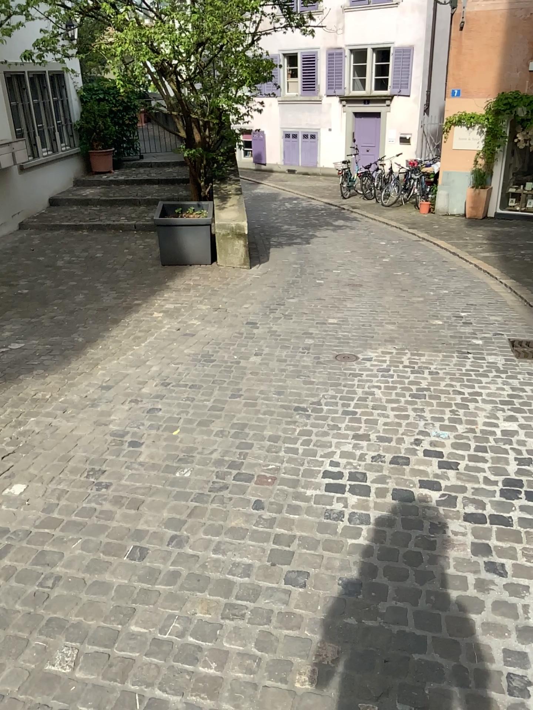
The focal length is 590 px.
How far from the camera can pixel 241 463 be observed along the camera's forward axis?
2967 millimetres

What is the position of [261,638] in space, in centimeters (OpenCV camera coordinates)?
(-1, 95, 192)

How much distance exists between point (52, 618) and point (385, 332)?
3469mm

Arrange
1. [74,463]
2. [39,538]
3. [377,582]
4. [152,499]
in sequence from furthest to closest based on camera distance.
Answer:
1. [74,463]
2. [152,499]
3. [39,538]
4. [377,582]

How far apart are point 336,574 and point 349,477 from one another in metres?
0.67

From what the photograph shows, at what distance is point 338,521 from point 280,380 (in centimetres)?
157

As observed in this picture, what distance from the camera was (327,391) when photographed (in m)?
3.76

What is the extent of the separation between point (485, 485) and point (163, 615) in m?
1.54

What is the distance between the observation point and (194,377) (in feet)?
13.2

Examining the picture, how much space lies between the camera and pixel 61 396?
375cm

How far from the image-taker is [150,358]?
14.4 ft

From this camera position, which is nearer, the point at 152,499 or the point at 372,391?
the point at 152,499

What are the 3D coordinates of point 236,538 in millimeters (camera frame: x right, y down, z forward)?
(-120, 778, 2404)

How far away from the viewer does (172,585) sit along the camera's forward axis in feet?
7.08

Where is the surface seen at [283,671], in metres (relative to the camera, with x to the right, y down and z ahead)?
(0.05, 0.99, 1.79)

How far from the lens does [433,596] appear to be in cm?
207

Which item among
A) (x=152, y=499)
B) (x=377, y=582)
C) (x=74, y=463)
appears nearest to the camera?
(x=377, y=582)

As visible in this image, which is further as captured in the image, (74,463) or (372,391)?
(372,391)

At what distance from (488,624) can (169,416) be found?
81.4 inches

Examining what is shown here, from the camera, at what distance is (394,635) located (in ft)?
6.29

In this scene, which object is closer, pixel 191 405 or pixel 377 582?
pixel 377 582

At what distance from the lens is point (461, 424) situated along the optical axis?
3.27 meters

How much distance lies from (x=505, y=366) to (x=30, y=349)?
3526mm
